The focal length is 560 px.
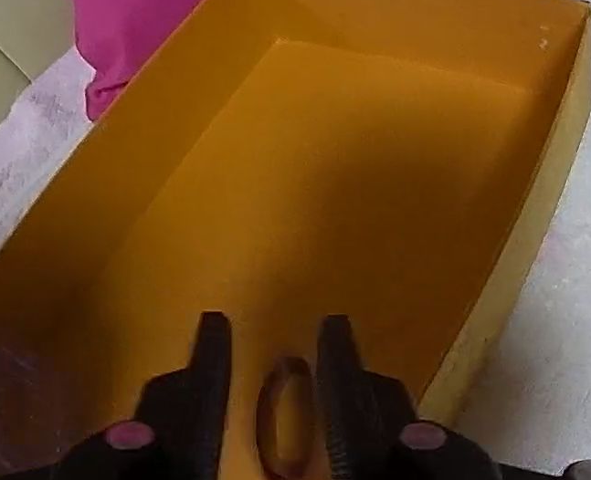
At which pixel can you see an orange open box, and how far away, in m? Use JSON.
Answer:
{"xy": [406, 106], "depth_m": 0.275}

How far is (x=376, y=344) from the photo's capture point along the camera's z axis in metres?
0.220

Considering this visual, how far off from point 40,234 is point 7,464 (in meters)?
0.123

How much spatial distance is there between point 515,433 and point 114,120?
0.229 meters

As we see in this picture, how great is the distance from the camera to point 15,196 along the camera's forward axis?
0.358 metres

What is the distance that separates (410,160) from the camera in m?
0.258

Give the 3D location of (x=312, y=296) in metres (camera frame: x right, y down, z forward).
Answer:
(0.008, 0.024, 0.241)

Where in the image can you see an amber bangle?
(284,421)

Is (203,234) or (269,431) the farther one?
(203,234)

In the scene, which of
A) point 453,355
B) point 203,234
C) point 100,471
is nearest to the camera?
point 100,471

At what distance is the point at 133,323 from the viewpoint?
0.875ft

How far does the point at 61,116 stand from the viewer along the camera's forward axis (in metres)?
0.370

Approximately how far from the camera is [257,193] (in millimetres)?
281

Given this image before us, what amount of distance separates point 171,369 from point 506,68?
0.210 metres

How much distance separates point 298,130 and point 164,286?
0.348 feet

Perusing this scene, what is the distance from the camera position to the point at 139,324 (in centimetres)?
26.6

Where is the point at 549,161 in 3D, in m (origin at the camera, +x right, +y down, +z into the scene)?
(0.086, -0.025, 0.176)

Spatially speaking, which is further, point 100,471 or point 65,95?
point 65,95

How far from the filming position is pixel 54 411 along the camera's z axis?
0.255 meters
